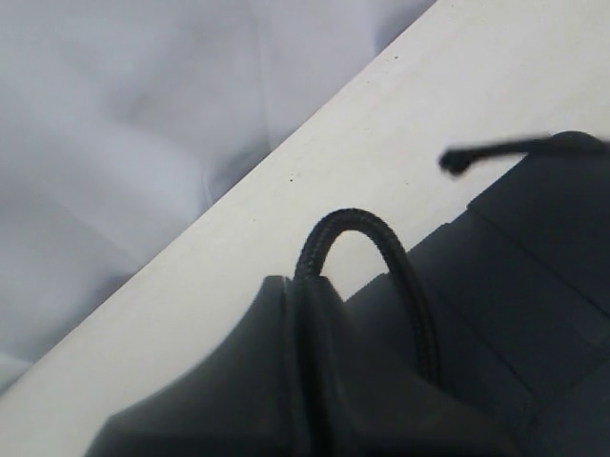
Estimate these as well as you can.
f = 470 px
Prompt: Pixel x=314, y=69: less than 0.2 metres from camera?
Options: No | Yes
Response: No

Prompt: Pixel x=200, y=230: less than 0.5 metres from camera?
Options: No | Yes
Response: Yes

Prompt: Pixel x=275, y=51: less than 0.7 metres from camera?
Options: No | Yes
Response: Yes

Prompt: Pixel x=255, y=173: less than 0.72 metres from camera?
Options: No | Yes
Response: Yes

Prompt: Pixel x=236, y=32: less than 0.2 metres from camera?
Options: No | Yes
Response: No

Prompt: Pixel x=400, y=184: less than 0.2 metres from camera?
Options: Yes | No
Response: No

